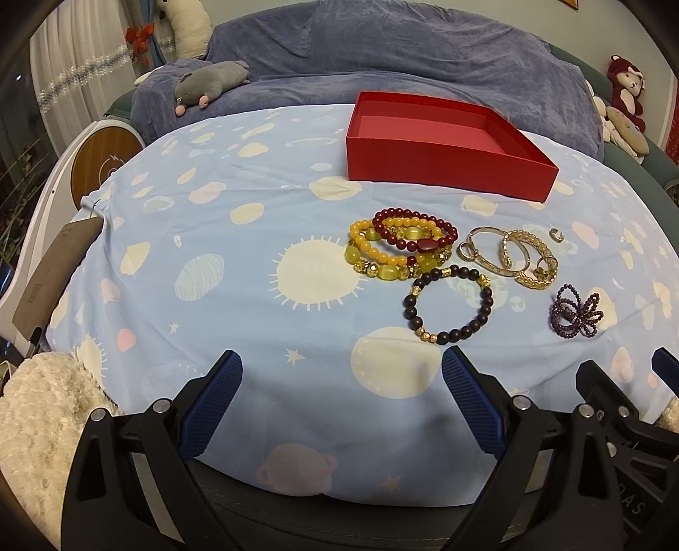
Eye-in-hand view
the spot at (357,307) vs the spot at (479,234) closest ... spot at (357,307)
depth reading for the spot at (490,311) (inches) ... 5.9
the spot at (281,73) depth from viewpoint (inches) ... 41.9
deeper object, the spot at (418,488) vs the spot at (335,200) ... spot at (335,200)
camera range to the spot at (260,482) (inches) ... 3.8
